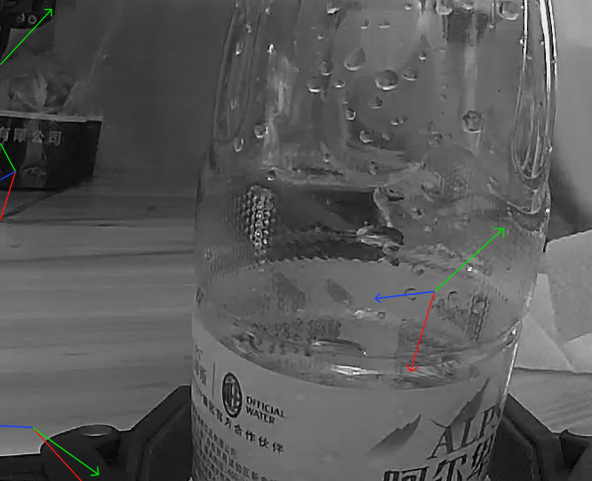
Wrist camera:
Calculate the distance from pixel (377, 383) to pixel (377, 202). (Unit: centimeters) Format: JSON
{"answer_cm": 2.7}
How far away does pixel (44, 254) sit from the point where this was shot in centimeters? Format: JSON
{"answer_cm": 42.9}
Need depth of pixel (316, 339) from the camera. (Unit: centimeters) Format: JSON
{"answer_cm": 9.6}
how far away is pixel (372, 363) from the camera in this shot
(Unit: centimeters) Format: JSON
{"answer_cm": 9.6}
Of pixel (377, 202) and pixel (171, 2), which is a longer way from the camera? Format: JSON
{"answer": "pixel (171, 2)"}
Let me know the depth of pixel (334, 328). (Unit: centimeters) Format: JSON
{"answer_cm": 9.5}
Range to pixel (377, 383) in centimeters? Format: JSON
{"answer_cm": 9.6}
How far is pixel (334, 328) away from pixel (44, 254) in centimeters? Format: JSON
{"answer_cm": 37.7}
